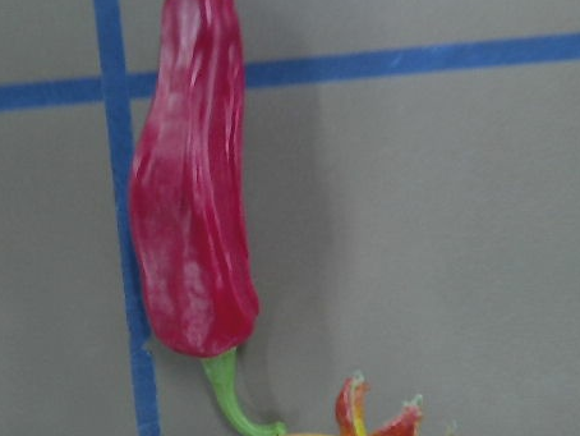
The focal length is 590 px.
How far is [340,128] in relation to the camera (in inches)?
9.19

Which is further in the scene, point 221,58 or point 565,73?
point 565,73

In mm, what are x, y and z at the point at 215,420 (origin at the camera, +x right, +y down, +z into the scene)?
(-31, 84, 244)

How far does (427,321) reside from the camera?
23.9cm

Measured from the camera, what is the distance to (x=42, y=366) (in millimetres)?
243

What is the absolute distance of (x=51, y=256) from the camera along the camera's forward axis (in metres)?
0.240

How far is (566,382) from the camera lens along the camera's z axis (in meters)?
0.241

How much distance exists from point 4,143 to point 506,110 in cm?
20.0

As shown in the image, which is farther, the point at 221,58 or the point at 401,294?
the point at 401,294

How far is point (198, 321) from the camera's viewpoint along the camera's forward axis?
212 millimetres

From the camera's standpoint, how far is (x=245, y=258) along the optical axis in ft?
0.732

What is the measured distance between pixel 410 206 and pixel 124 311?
12.4 cm

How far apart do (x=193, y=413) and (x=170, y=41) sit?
148 millimetres

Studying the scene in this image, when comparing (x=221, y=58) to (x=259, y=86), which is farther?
(x=259, y=86)

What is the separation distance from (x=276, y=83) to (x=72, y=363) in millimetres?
143

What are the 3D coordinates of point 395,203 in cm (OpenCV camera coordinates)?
(4.2, -0.6, 23.5)

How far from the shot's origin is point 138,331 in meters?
0.242

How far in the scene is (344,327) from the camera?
0.788 ft

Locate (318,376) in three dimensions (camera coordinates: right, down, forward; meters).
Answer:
(0.012, 0.065, 0.242)

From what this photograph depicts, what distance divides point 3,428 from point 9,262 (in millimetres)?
72

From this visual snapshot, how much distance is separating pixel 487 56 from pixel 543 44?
2.2 centimetres
